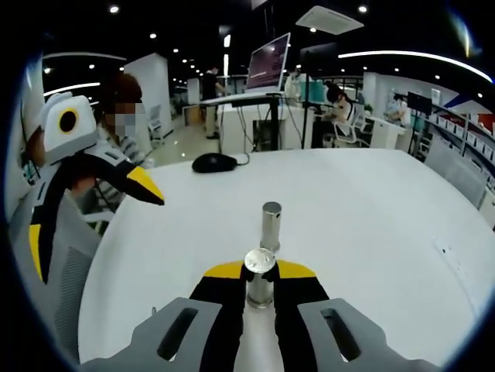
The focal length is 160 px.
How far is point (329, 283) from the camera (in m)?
0.15
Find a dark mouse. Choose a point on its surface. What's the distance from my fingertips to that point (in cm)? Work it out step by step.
Where the fingertips would meet: pixel (260, 264), depth ≈ 12.5 cm
Dark mouse: pixel (209, 163), depth ≈ 36.4 cm
Forward = object depth - fingertip depth = 36.4 - 12.5 = 23.9 cm
Right of the fingertips ≈ -11.1 cm
Down from the fingertips ≈ -12.2 cm
Total distance = √(forward² + right² + down²) = √(23.9² + (-11.1)² + (-12.2)²) = 29.0 cm
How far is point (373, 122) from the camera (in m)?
2.54
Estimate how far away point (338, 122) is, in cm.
177.1
